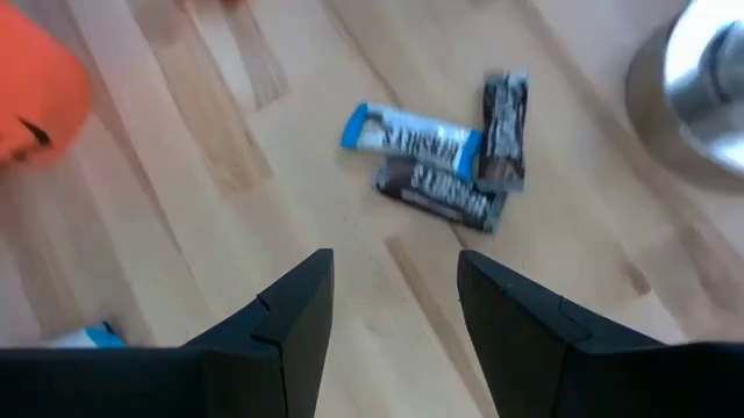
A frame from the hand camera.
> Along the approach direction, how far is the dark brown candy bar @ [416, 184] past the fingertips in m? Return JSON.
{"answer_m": 0.139}
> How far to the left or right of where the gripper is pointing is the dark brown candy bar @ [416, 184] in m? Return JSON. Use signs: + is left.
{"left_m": -0.019}
